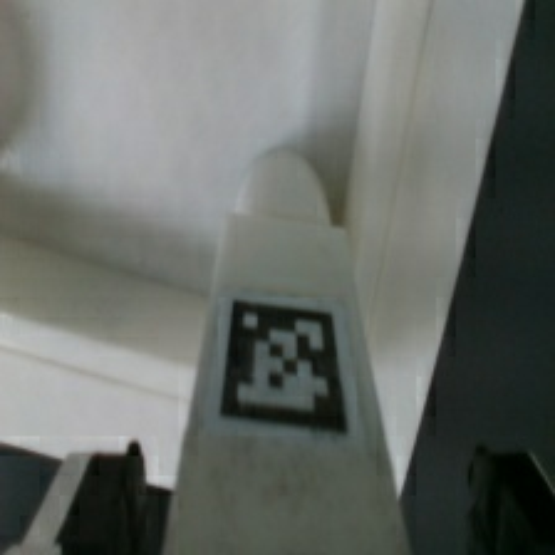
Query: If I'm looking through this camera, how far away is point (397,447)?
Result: approximately 124 mm
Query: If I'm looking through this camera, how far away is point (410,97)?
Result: approximately 96 mm
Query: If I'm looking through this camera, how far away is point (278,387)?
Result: approximately 68 mm
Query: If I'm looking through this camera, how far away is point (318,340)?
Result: approximately 76 mm
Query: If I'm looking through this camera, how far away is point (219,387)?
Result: approximately 66 mm
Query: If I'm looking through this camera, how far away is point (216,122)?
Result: approximately 124 mm
